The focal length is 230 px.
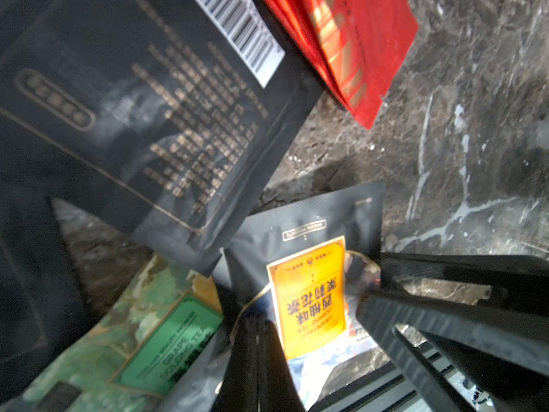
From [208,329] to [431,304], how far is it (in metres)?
0.083

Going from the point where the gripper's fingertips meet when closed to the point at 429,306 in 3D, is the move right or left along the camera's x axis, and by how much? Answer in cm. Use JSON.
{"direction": "right", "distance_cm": 6.1}

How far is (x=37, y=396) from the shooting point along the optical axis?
67 millimetres

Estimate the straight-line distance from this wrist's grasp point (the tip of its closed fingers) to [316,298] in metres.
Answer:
0.026

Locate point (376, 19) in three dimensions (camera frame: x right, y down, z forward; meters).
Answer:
(0.038, -0.065, 0.087)

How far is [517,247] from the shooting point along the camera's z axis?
0.274 m

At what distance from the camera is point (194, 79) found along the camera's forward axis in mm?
64

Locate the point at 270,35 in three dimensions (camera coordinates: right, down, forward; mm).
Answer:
(-1, -52, 74)

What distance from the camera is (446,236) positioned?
0.184 meters

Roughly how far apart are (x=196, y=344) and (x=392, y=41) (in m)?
0.138

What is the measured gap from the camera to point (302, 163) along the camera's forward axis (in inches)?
3.95

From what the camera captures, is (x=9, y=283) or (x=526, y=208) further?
(x=526, y=208)

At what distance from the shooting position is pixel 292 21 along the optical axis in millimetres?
72

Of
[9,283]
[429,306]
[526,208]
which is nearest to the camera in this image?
[9,283]

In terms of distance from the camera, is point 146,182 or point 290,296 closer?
point 146,182

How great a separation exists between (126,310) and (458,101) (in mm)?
200

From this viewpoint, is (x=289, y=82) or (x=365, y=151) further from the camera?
(x=365, y=151)

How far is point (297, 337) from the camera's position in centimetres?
10.2

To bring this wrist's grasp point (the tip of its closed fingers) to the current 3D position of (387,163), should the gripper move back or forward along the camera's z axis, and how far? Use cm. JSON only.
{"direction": "forward", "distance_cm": 3.2}

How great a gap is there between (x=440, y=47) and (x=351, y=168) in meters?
0.080

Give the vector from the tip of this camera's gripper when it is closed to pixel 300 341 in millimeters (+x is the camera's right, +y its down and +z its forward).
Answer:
(16, 7, 7)

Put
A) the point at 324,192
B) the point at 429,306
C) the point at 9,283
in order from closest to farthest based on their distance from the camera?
1. the point at 9,283
2. the point at 429,306
3. the point at 324,192

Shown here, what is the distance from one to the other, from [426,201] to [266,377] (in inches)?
5.68

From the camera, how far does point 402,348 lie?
92 millimetres

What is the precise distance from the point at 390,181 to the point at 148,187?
0.122m

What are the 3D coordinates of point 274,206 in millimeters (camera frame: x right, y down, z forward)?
(0, 0, 98)

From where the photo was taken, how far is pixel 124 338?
7.4 cm
